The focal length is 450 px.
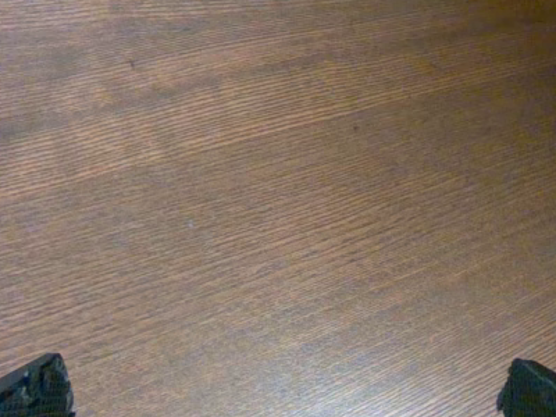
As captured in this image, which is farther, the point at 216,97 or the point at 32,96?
the point at 216,97

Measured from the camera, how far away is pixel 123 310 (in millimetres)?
263

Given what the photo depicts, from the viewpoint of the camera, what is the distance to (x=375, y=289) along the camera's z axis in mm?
311

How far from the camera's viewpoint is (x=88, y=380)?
0.815 ft

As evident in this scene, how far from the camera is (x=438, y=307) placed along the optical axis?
321mm

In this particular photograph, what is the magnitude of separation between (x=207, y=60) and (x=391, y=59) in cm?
15.4

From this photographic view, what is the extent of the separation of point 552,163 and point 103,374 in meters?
0.393

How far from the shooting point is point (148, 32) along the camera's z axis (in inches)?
12.52

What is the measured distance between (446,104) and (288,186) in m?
0.166

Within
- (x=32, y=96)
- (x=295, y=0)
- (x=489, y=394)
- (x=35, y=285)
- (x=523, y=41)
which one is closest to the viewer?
(x=35, y=285)

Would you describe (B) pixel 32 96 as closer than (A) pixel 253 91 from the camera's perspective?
Yes

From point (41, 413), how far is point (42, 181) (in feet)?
0.714

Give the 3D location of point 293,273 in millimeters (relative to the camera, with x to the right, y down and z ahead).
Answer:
(11, 43, 298)

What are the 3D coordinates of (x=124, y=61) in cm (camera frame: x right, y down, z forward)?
(-10.4, -9.9, 30.7)

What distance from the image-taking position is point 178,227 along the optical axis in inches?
11.26

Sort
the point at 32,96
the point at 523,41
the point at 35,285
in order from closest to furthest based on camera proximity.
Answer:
the point at 35,285
the point at 32,96
the point at 523,41

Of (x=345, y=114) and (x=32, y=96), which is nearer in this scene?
(x=32, y=96)

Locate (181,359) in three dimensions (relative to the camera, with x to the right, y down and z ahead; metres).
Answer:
(-0.057, 0.089, 0.264)

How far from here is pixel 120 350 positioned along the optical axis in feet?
0.843

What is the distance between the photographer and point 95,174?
0.922ft

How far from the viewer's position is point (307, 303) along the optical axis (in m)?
0.295

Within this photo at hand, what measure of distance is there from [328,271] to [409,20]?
240 millimetres

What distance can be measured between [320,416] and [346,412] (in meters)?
0.018
